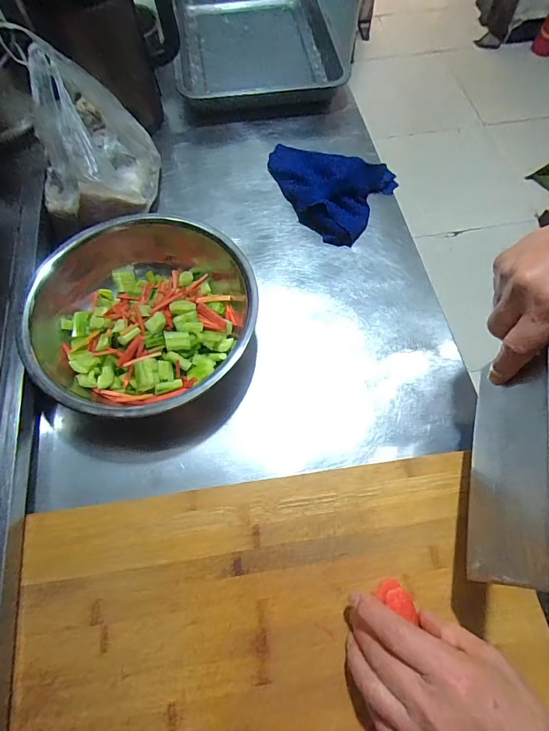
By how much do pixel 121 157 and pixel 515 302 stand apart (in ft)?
1.777

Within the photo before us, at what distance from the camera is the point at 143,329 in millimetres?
456

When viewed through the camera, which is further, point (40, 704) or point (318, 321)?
point (318, 321)

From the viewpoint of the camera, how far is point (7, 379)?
0.427 meters

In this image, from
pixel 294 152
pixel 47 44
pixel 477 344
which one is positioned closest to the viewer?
pixel 47 44

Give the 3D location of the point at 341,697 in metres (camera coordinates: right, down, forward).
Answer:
(0.057, 0.282, 0.332)

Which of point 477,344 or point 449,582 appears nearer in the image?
point 449,582

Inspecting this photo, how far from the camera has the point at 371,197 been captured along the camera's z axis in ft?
1.942

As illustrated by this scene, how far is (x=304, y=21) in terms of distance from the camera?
0.825m

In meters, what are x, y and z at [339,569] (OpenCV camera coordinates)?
(0.062, 0.194, 0.370)

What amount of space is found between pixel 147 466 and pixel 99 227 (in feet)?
0.972

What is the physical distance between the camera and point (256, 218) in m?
0.593

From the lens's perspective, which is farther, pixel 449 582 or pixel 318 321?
pixel 318 321

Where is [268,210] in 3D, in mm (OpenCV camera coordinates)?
(-10, -238, 598)

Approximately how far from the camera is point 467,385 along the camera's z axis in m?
0.470

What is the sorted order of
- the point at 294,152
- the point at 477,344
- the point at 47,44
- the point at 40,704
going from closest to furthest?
the point at 40,704, the point at 47,44, the point at 294,152, the point at 477,344

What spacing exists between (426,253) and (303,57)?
1079 mm

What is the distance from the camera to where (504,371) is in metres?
0.344

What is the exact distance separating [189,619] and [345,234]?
50.5 cm

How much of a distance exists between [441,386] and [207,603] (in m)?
0.343

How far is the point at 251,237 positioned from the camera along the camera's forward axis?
0.577m

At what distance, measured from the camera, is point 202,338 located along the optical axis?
0.461 meters

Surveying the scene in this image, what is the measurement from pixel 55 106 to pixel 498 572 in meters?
0.688
